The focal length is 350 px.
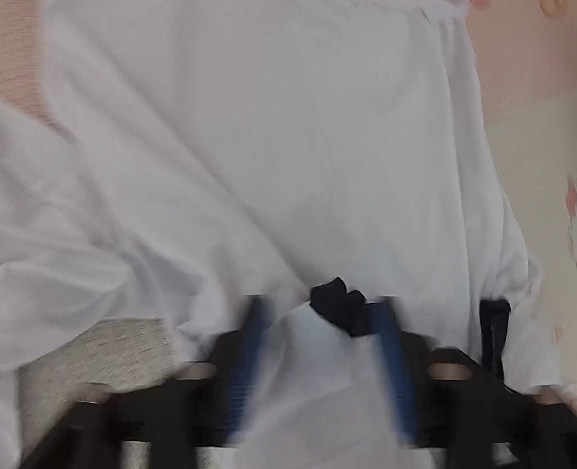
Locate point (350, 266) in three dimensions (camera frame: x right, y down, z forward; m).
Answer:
(0.034, 0.018, 0.190)

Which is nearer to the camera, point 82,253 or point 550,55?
point 82,253

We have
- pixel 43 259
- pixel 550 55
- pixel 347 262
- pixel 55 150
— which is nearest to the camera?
pixel 43 259

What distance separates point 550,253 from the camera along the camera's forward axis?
270mm

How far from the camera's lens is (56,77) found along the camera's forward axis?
0.478 ft

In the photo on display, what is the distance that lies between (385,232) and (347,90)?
9.1 centimetres

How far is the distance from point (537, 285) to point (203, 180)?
25.0 cm

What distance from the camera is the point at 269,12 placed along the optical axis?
0.19 m

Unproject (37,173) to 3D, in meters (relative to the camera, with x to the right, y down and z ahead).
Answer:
(-0.126, -0.027, 0.137)

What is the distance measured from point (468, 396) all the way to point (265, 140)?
153 millimetres

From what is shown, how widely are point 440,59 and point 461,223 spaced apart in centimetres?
14.2

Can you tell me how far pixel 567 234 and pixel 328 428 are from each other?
33.2 cm

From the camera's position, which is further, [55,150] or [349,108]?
[349,108]

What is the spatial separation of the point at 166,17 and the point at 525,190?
329 millimetres

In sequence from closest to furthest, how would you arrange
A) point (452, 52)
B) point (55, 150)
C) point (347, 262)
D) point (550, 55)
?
point (55, 150) → point (347, 262) → point (452, 52) → point (550, 55)

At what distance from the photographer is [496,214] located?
21.8cm

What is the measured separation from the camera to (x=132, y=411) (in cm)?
6.7

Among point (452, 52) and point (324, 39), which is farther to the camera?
point (452, 52)

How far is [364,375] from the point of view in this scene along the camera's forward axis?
15.1 centimetres

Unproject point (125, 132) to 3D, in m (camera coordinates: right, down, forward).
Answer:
(-0.079, -0.047, 0.148)

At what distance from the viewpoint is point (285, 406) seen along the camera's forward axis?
13.6 cm

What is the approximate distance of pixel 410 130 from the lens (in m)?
0.21

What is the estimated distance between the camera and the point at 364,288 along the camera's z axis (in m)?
0.19
